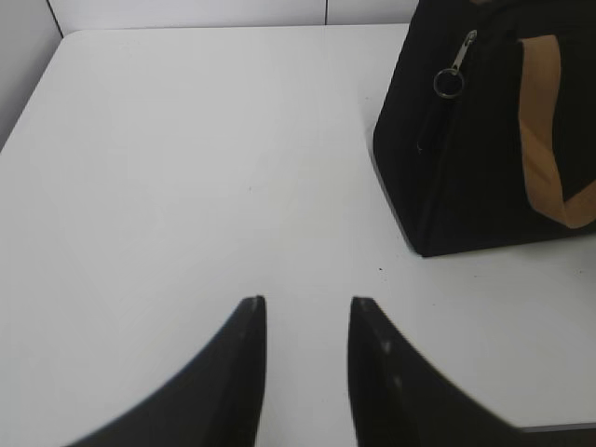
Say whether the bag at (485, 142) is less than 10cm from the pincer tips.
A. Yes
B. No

B

